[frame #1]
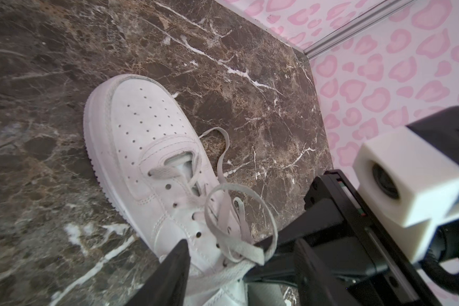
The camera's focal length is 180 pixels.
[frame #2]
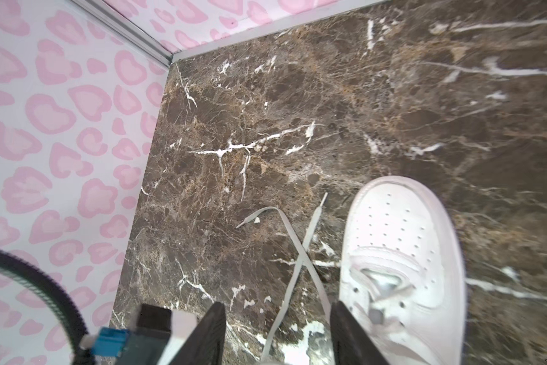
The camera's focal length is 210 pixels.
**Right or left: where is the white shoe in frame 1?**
left

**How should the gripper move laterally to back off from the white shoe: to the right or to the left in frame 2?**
left

